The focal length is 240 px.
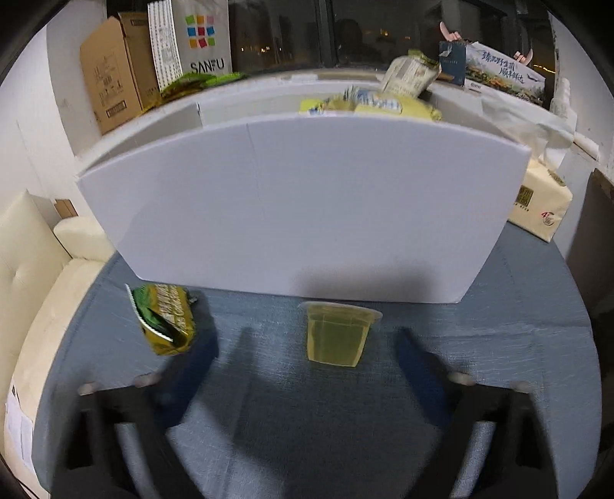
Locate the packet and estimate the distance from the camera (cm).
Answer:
[165,323], 12.4 cm

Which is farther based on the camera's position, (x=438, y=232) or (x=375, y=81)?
(x=375, y=81)

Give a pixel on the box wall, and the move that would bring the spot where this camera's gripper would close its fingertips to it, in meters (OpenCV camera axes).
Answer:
(307, 207), offset (0.001, -0.062, -0.027)

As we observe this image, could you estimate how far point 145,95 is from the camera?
0.432 meters

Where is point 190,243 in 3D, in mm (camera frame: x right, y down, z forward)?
(-69, -13, 133)

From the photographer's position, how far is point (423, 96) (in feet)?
0.560

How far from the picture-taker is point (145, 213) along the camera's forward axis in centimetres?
11.8

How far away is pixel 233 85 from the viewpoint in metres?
0.282

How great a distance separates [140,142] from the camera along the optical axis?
169 mm

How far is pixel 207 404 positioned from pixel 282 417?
0.047 metres

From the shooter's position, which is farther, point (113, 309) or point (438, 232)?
point (113, 309)

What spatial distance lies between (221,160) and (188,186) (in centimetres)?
2.5

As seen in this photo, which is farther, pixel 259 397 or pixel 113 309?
pixel 113 309

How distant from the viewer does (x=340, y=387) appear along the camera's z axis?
120mm

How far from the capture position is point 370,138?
0.073 meters

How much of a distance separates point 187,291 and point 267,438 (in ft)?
0.384

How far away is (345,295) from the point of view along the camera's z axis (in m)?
0.151

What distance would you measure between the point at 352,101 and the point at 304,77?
10.20 inches

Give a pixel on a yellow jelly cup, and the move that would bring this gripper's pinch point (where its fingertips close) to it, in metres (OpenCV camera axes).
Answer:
(338, 332), offset (0.018, -0.001, -0.009)

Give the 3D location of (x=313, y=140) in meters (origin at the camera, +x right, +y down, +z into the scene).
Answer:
(0.004, -0.045, 0.077)

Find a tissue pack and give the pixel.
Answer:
[541,204]
